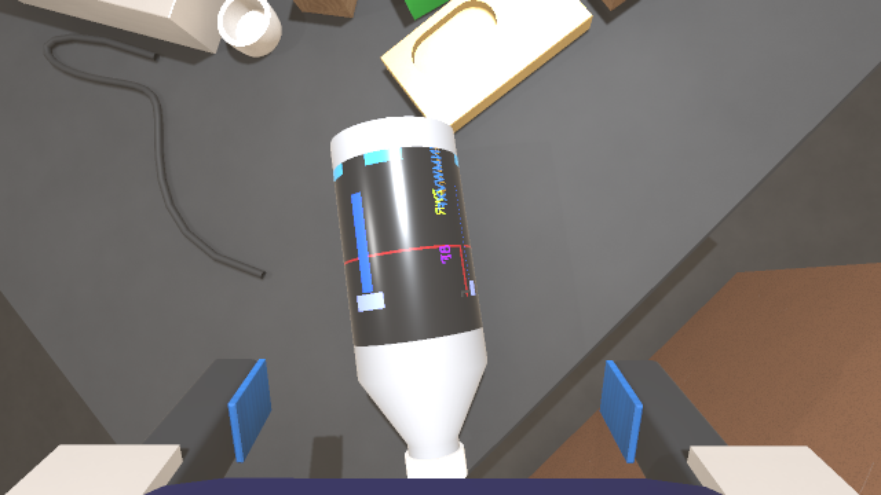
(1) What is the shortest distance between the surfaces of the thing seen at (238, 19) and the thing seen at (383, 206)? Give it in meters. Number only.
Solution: 0.099
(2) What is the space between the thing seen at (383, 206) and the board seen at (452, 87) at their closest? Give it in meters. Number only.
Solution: 0.006
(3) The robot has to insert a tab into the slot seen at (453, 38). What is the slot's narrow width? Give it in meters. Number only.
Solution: 0.029
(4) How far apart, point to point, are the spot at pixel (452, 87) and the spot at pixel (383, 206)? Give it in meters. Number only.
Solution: 0.098
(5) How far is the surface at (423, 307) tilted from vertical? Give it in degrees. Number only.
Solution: 71
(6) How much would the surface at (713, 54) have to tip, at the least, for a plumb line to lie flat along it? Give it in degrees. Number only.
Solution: 90
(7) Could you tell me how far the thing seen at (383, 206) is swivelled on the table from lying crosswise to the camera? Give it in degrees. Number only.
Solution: 82
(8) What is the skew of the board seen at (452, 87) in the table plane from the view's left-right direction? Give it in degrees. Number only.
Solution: 36
